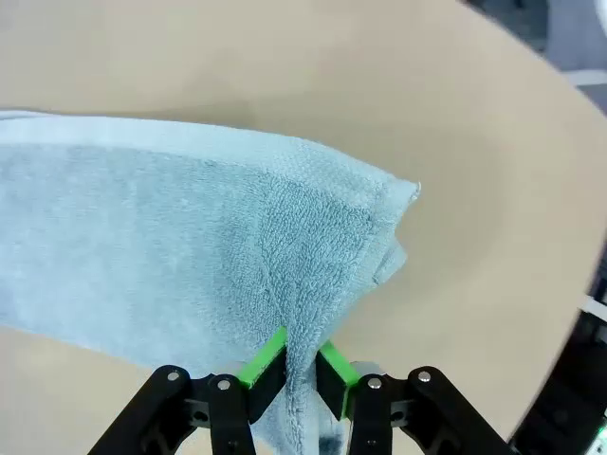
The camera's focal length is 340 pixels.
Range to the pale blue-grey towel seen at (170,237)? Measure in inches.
7.5
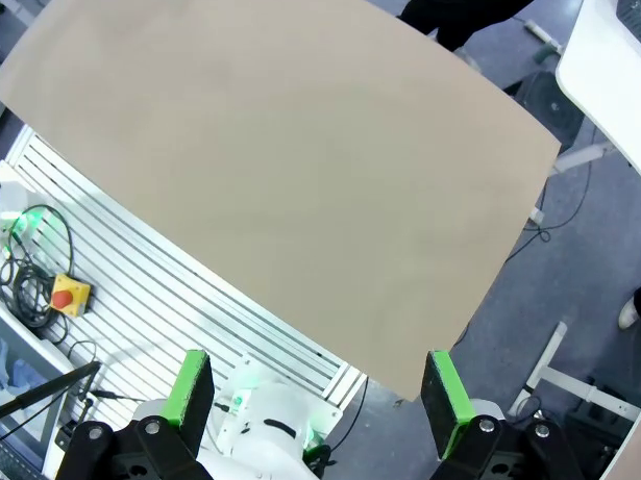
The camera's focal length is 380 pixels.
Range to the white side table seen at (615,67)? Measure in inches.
27.1
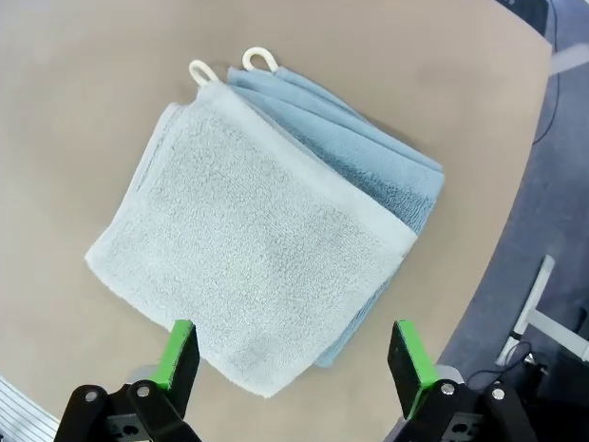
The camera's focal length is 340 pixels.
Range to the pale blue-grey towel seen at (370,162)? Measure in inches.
9.0
